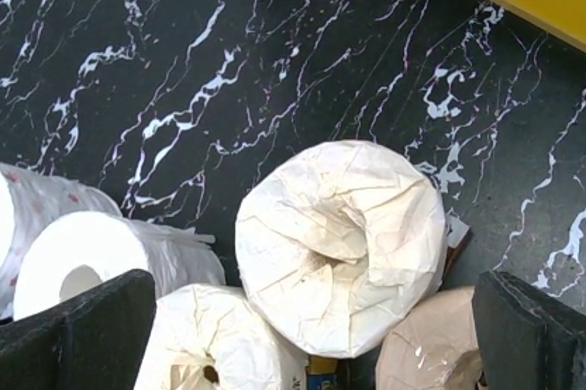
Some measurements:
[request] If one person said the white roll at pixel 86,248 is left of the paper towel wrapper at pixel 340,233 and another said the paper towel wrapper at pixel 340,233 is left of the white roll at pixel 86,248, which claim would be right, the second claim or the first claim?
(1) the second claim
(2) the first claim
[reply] (2) the first claim
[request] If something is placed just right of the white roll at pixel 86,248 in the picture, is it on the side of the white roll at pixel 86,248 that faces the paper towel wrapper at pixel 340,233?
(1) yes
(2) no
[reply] (1) yes
